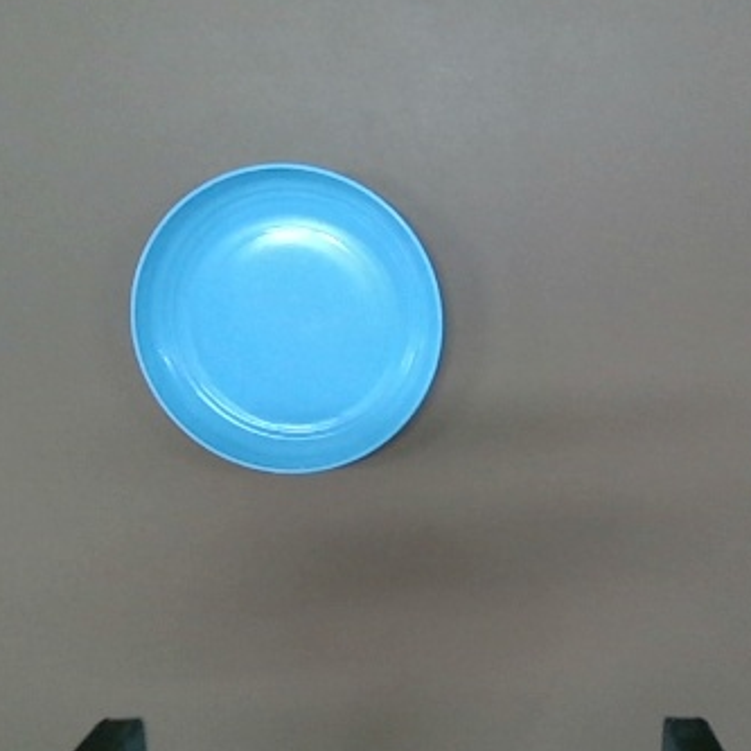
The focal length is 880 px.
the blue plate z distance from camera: 56.8 cm.
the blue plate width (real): 19.6 cm.
